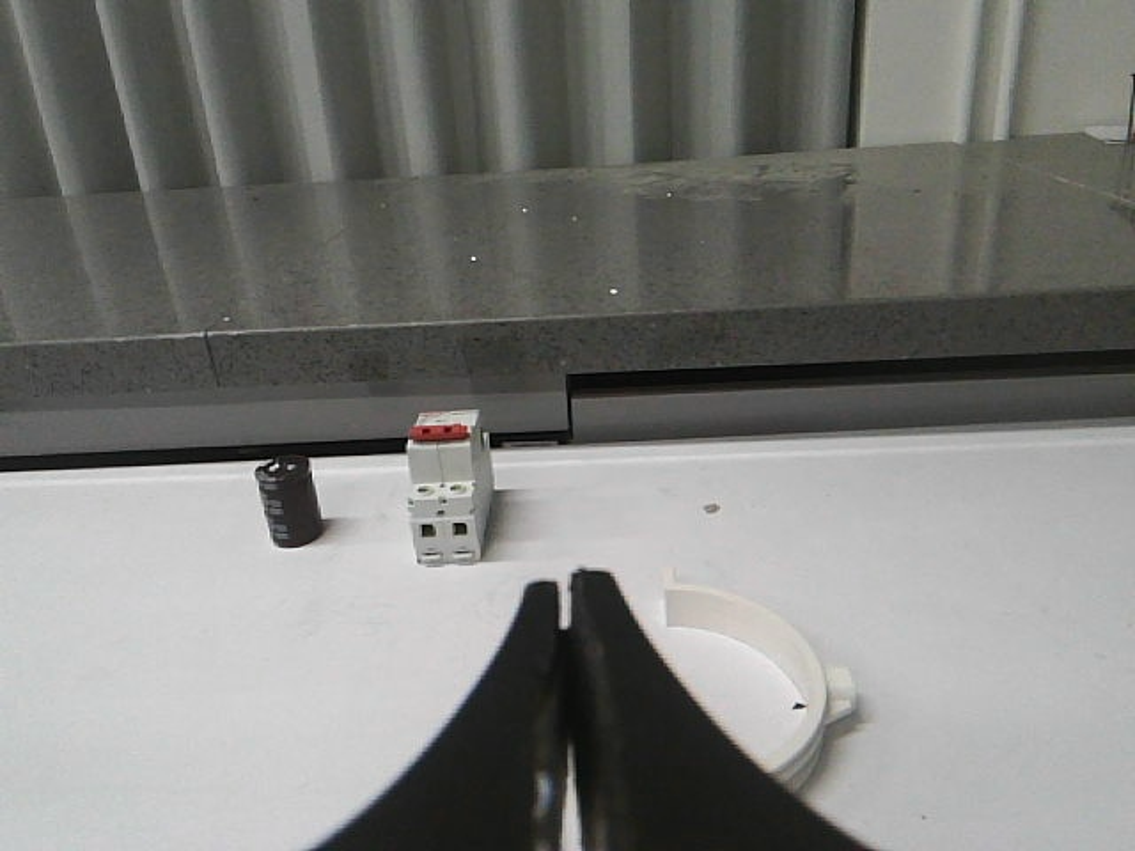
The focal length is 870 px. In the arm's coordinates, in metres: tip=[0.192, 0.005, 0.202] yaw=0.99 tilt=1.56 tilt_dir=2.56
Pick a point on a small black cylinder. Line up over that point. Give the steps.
Small black cylinder: pixel (286, 483)
Spot straight below the gripper: below the image
Error right in the image ≈ -0.166 m
Error up in the image ≈ 0.341 m
Image right, in the arm's axes = (cos(yaw), sin(yaw)) = (cos(0.99), sin(0.99)) = (0.549, 0.836)
Image up, in the arm's axes = (-sin(yaw), cos(yaw)) = (-0.836, 0.549)
Move = error right × image right + error up × image up = -0.166 × (0.549, 0.836) + 0.341 × (-0.836, 0.549) = (-0.376, 0.048) m
Target = tip + move = (0.192, 0.005) + (-0.376, 0.048) = (-0.184, 0.053) m
Length of the move = √((-0.376)² + 0.048²) = 0.379 m
Lined up before the move (within 0.02 m)? 0.379 ≥ 0.02, so no
